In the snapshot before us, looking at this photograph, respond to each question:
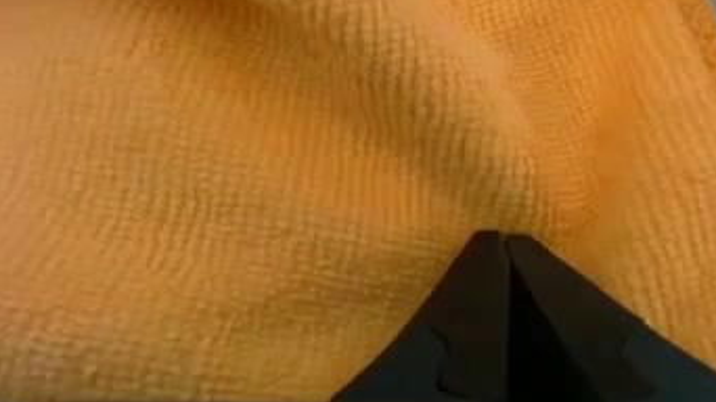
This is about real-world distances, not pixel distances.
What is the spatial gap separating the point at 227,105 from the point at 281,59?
12 mm

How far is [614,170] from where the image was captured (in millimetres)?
109

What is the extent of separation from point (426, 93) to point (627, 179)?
0.117 ft

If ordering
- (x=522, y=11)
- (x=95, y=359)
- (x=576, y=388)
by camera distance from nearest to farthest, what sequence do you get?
(x=576, y=388) → (x=95, y=359) → (x=522, y=11)

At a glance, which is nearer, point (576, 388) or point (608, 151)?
point (576, 388)

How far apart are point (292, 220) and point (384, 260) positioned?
0.015 metres

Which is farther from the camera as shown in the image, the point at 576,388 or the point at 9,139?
the point at 9,139

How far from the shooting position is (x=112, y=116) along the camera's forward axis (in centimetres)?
10.9

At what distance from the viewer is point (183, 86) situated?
11.0 cm

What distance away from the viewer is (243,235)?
0.104 metres

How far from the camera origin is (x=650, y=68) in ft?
0.369

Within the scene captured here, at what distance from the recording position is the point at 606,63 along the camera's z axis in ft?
0.383

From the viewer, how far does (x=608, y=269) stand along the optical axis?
4.02 inches

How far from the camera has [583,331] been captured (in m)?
0.072

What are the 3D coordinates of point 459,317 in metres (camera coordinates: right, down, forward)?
(0.012, 0.013, 0.077)

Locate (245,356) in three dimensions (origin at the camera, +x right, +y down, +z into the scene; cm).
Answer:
(-1.6, 2.2, 10.1)

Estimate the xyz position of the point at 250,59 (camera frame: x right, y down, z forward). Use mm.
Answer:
(-17, -23, 113)

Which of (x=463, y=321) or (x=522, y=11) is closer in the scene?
(x=463, y=321)

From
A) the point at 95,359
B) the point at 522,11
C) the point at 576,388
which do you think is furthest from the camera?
the point at 522,11

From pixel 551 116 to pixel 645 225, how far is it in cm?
2.5

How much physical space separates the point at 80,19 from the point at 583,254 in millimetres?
89

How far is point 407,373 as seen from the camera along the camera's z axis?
0.215ft

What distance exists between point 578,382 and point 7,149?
8.9 centimetres
